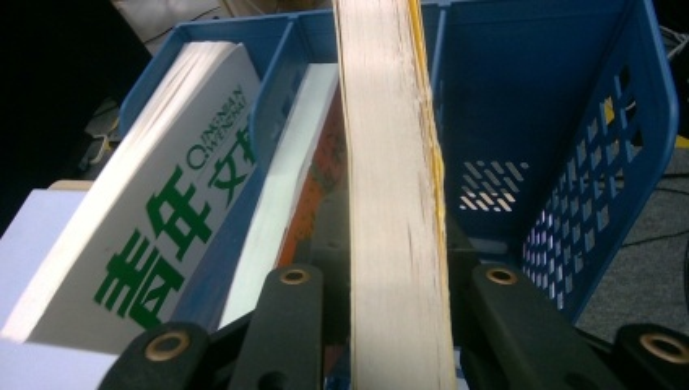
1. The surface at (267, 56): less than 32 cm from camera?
yes
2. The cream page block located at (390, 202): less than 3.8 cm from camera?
no
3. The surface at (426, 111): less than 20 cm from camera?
yes
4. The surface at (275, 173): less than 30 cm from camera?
yes
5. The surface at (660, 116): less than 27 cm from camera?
yes
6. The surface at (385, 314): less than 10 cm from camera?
yes
